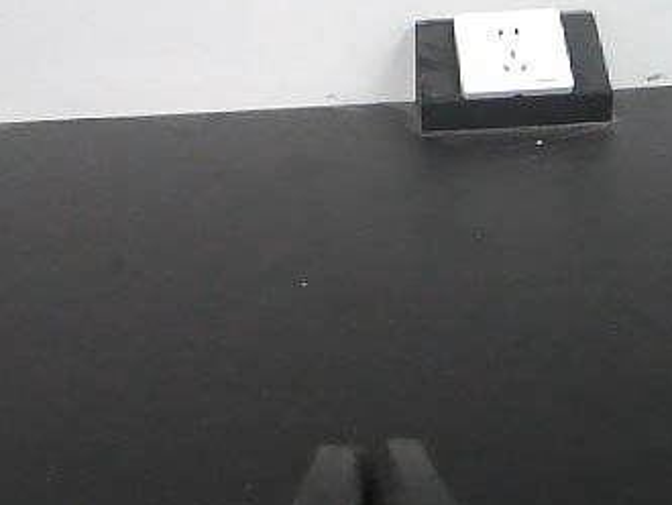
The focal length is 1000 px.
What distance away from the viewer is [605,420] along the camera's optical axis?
16.36 inches

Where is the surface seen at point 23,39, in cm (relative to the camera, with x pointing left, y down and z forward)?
(26.0, -17.8, 84.3)

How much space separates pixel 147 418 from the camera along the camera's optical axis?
44.0 cm

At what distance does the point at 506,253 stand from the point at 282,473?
22.6cm

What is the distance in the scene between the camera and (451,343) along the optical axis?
1.579ft

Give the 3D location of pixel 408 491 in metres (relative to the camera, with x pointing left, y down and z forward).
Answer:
(-0.007, 0.025, 0.102)

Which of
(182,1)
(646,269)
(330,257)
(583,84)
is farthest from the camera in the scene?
(182,1)

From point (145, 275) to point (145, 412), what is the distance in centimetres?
14.4

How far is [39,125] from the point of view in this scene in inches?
33.68

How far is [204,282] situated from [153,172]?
0.20 metres

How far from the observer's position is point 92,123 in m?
0.85

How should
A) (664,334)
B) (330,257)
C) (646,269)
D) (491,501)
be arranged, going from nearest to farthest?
(491,501), (664,334), (646,269), (330,257)

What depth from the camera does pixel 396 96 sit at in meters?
0.86

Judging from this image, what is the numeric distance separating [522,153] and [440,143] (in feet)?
0.22

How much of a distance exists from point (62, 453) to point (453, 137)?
17.04 inches

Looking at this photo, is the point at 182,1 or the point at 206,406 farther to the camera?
the point at 182,1

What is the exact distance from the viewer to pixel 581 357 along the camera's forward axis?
461mm

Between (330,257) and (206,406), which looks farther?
(330,257)

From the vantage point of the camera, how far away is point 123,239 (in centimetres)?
62.4

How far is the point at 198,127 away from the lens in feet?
2.70

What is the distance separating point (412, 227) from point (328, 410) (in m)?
0.20

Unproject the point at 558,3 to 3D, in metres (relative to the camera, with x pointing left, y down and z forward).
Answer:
(-0.186, -0.208, 0.829)

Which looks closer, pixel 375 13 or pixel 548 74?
pixel 548 74
